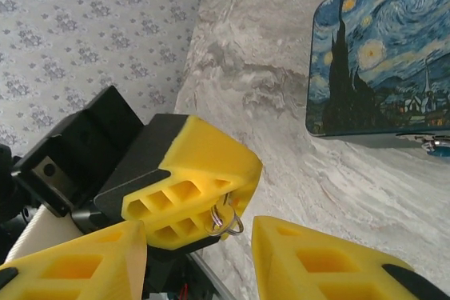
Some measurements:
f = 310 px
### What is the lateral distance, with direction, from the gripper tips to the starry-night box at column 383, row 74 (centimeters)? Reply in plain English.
Lining my fingers up with the starry-night box at column 383, row 74 takes a sideways move of 13 centimeters to the right.

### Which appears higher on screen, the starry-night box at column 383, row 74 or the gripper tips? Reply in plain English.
In the picture, the starry-night box at column 383, row 74 appears higher than the gripper tips.

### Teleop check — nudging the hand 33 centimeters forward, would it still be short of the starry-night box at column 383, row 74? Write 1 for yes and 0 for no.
0

